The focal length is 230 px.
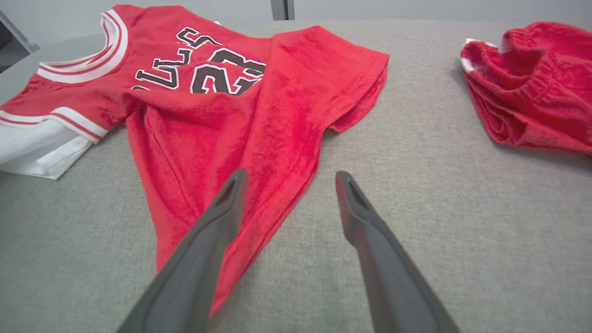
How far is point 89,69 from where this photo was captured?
27.0cm

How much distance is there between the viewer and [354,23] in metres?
0.348

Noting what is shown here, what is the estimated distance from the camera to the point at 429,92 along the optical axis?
8.91 inches

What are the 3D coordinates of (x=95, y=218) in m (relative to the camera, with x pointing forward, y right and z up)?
(0.184, -0.168, -0.047)

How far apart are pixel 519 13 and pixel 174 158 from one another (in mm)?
811

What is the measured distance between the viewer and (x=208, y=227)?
74 mm

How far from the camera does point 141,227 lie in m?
0.177

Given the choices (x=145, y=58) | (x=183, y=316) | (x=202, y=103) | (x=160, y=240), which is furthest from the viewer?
(x=145, y=58)

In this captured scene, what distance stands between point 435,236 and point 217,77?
0.244 m

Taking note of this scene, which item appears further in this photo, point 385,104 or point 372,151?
point 385,104

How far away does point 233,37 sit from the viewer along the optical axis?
28.5 cm

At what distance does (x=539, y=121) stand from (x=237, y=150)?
0.236 metres

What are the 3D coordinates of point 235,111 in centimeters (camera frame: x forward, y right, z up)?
(20.3, -5.4, 4.6)

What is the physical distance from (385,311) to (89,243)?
0.735 ft

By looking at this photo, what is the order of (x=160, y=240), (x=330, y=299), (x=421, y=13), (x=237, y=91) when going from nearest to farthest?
1. (x=330, y=299)
2. (x=160, y=240)
3. (x=237, y=91)
4. (x=421, y=13)

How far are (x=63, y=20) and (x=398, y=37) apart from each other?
1082 millimetres

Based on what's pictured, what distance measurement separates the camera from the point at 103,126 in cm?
21.7

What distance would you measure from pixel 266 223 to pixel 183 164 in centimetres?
8.9

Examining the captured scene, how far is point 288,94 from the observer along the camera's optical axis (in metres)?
0.213

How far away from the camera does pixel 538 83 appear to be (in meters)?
0.154

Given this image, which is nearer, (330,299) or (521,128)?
(330,299)

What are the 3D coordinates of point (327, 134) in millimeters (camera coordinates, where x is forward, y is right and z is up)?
(203, 29, 26)
